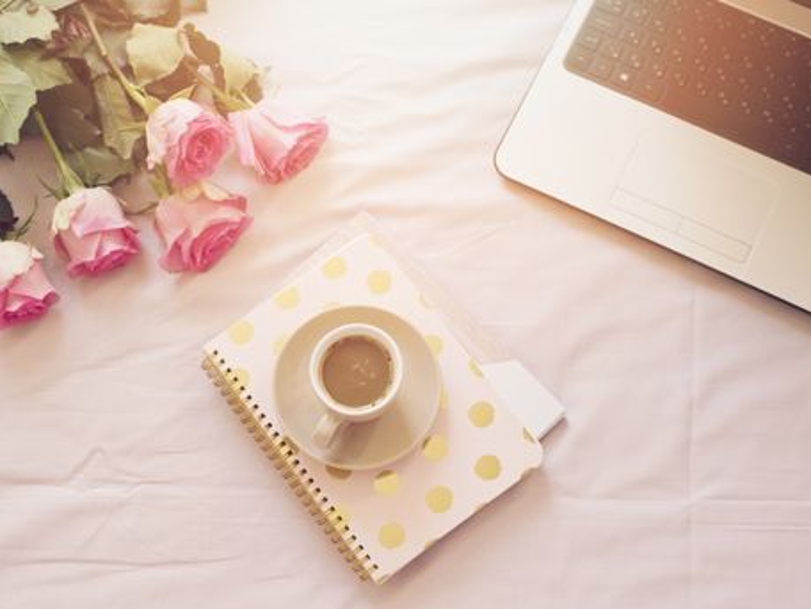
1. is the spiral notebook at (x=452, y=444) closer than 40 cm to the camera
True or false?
False
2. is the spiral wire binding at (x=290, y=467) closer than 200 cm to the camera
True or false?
True
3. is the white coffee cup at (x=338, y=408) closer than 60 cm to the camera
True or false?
False
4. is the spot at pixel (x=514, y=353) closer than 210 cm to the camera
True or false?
True
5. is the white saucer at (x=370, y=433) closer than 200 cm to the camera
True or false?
True
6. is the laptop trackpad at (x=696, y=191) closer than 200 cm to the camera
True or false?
True
